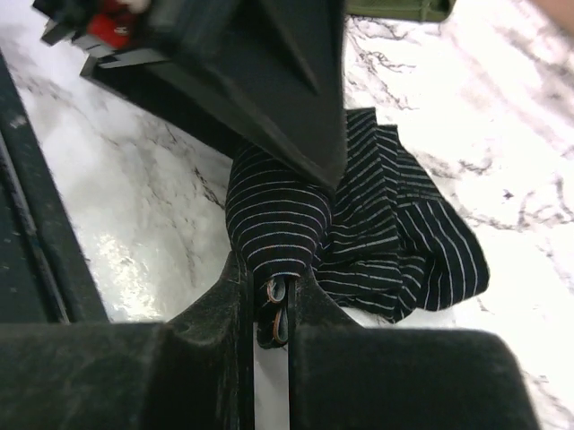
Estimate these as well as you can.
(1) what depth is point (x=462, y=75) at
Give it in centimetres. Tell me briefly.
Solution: Measured from the camera, point (x=462, y=75) is 22.1 centimetres away.
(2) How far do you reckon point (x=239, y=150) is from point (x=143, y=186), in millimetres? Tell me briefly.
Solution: Measured in 3D, the distance from point (x=239, y=150) to point (x=143, y=186) is 63 millimetres.
